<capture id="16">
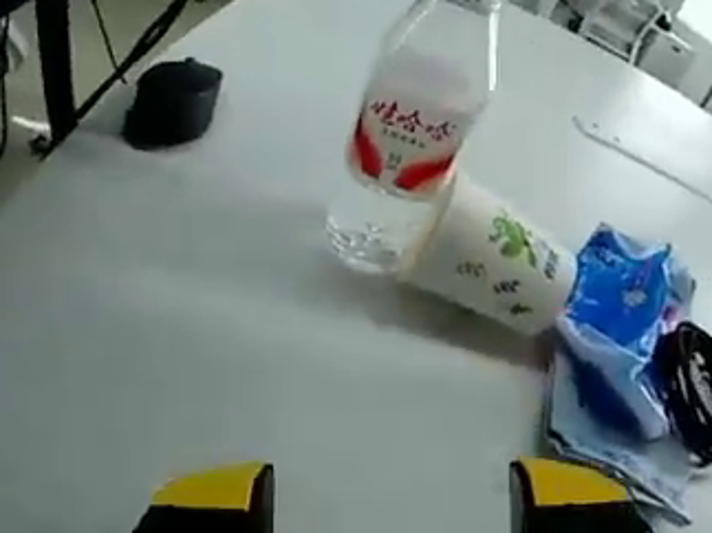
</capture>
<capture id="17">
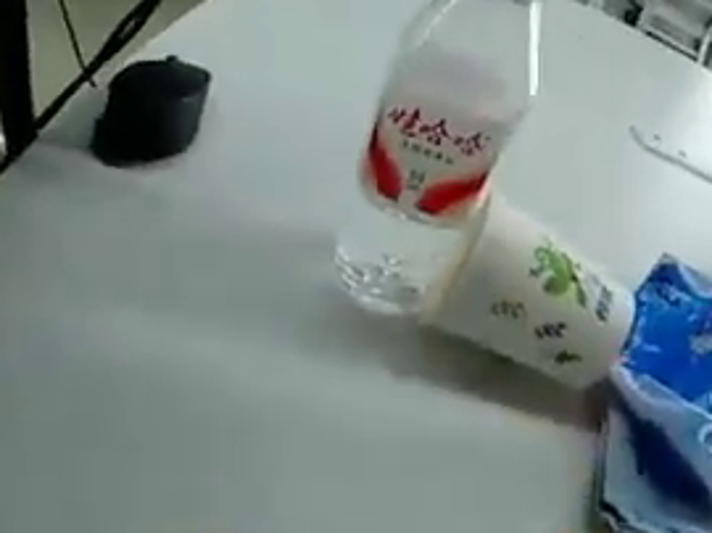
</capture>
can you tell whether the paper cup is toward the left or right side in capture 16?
right
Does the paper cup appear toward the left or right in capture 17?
right
